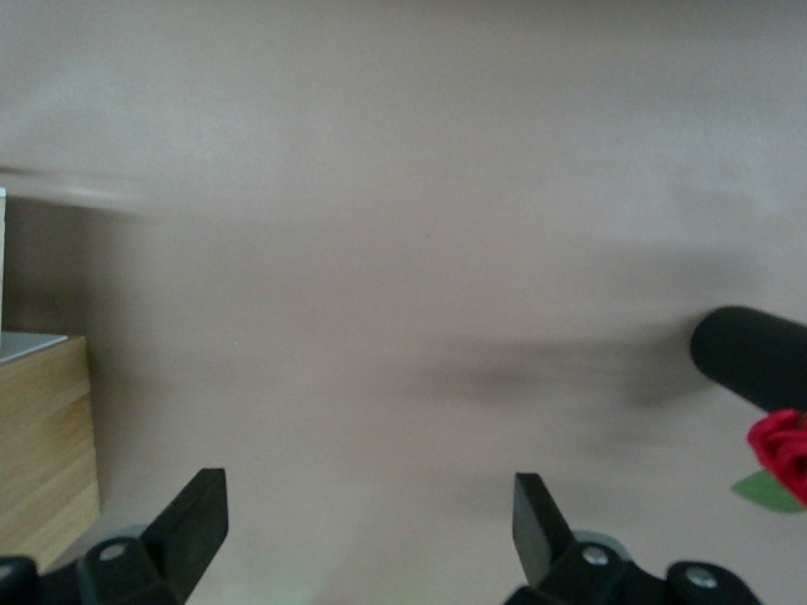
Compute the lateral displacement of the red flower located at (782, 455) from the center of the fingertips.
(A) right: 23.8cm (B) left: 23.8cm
(A)
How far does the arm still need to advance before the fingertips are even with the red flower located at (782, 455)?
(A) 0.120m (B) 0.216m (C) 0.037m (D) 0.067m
(A)
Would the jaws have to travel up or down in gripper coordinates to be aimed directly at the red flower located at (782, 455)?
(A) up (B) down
(B)
